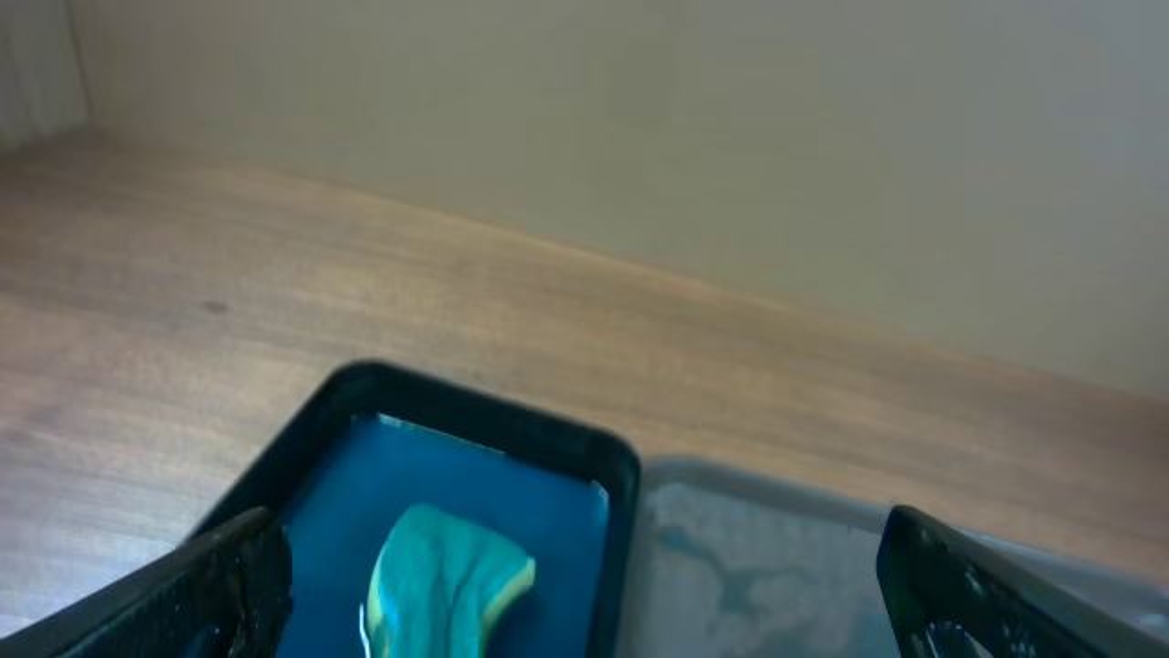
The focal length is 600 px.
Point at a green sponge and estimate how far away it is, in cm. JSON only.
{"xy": [452, 569], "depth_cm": 26.9}
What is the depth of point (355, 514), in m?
0.32
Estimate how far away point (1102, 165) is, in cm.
52.2
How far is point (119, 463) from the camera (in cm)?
30.7
